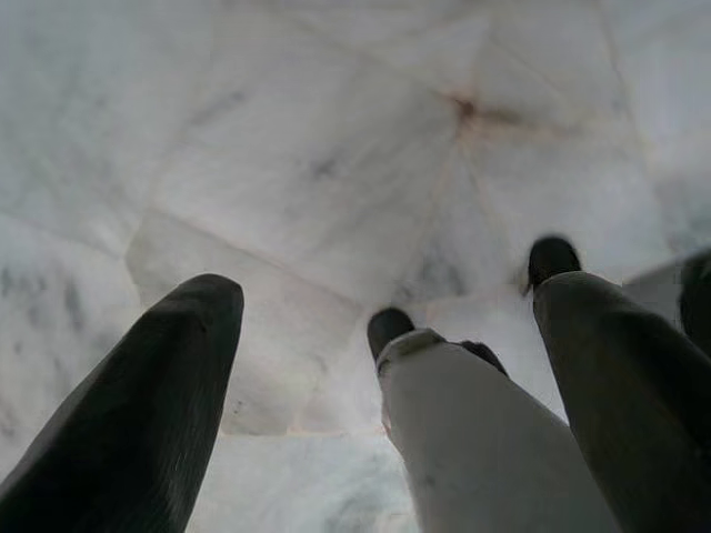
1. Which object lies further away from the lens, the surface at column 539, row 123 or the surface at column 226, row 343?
The surface at column 539, row 123
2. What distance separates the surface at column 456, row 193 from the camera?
598 millimetres
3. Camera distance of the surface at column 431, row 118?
592 millimetres
